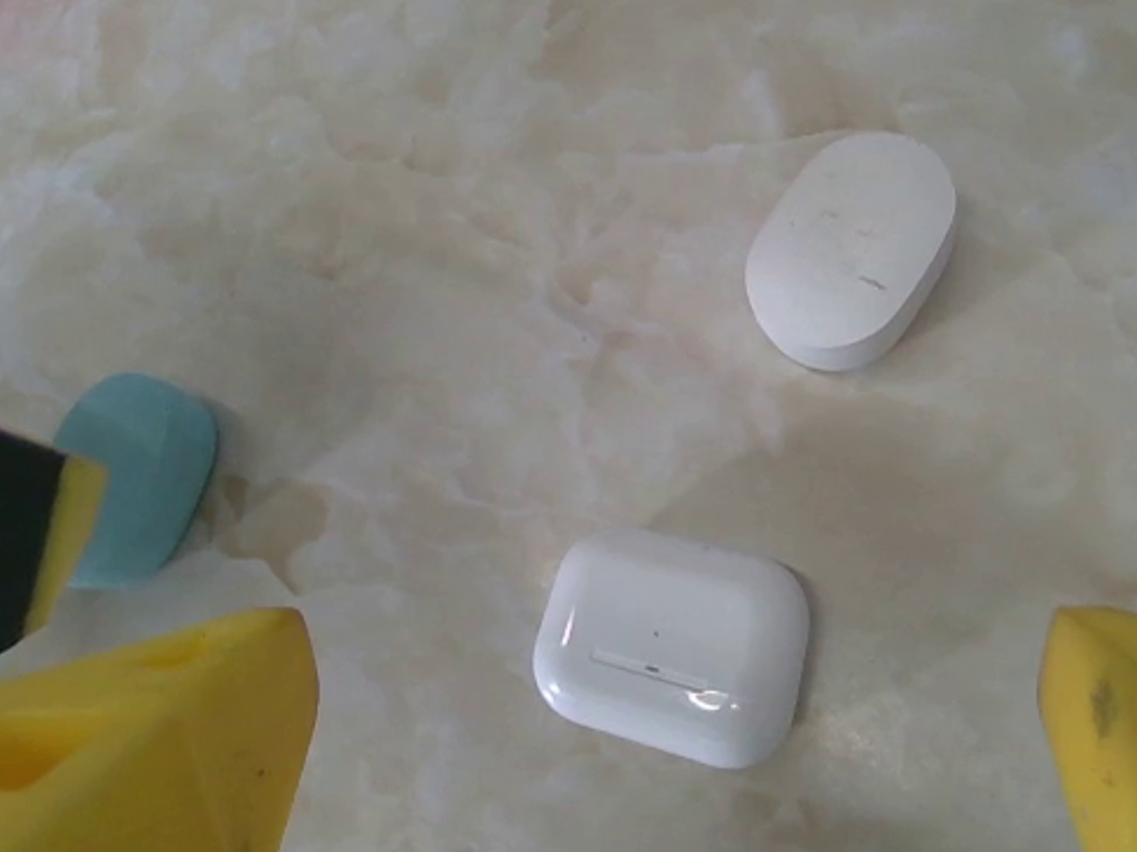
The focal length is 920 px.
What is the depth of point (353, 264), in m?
0.29
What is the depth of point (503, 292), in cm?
26.7
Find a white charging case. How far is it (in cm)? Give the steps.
Pixel: (668, 650)
Edges: (545, 614), (799, 677)
Size in pixels = √((799 - 545)² + (677 - 614)²) = 262 px
Real size ≈ 5.8 cm
Distance from the camera = focal length × real size / size in pixels = 920 × 5.8 / 262 = 20.4 cm
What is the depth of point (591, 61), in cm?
29.2
